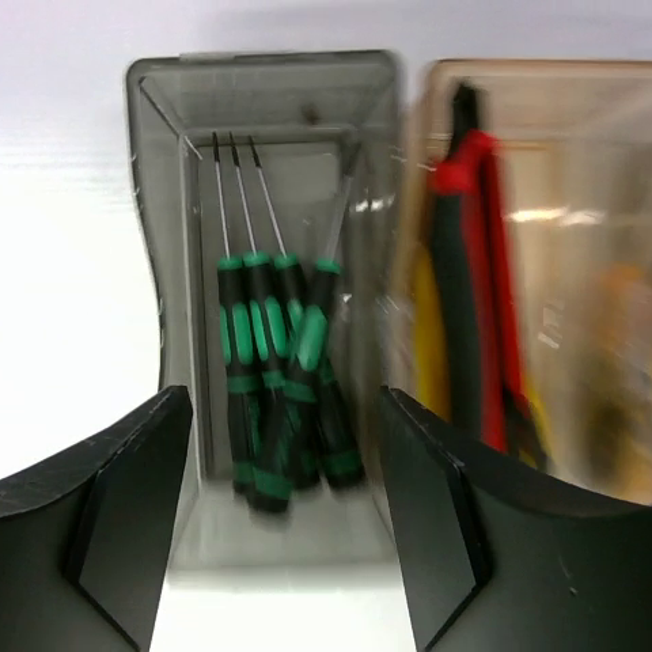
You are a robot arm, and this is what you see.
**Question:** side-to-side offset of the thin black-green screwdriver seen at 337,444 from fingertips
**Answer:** My estimate is 2.1 centimetres right.

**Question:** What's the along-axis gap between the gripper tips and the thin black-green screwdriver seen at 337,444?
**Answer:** Approximately 1.7 centimetres.

